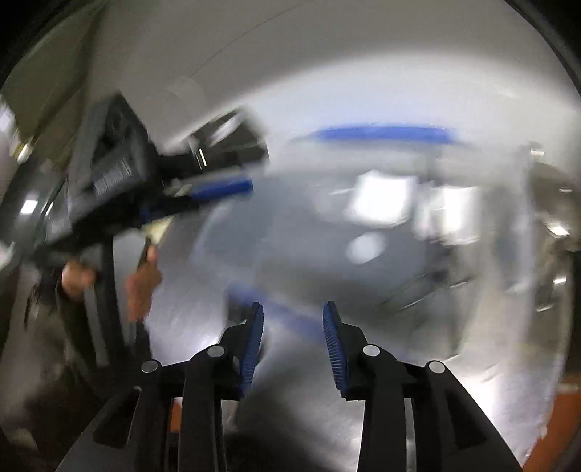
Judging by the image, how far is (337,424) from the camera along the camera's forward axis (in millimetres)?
240

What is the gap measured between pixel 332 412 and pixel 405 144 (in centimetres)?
47.4

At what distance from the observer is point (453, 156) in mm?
304

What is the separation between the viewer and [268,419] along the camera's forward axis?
28.9 centimetres

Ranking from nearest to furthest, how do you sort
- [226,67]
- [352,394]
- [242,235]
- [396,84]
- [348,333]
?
[352,394], [348,333], [396,84], [226,67], [242,235]

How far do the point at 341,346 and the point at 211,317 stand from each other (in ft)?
1.404

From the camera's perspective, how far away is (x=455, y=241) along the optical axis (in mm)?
271

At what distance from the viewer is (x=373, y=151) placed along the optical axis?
1.353 ft

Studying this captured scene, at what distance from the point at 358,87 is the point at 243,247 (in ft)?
1.339

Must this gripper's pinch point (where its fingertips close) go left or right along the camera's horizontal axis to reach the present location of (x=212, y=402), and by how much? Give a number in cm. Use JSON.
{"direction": "left", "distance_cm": 2.3}

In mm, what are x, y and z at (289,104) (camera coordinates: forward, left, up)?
(388, 0, 307)

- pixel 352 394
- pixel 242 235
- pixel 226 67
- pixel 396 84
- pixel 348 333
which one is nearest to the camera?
pixel 352 394

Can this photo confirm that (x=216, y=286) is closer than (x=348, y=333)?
No

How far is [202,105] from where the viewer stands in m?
0.463

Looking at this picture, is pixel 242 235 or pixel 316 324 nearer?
pixel 316 324

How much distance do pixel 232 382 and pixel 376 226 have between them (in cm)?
34.8

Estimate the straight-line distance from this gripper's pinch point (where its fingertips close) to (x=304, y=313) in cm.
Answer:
23.6

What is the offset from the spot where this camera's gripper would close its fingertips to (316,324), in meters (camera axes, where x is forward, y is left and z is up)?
(0.206, -0.042, -0.076)

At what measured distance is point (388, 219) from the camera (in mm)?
347

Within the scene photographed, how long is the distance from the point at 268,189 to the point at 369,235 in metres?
0.305

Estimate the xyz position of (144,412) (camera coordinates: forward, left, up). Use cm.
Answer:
(4.2, 4.3, -4.7)

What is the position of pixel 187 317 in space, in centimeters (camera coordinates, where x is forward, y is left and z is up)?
(49.2, 24.9, -15.9)

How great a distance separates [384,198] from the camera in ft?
1.191

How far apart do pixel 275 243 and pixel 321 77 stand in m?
0.339

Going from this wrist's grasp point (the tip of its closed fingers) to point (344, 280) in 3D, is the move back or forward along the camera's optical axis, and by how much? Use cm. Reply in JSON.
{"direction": "forward", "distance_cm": 21.6}

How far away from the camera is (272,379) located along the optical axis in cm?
32.5

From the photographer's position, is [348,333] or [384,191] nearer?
[348,333]
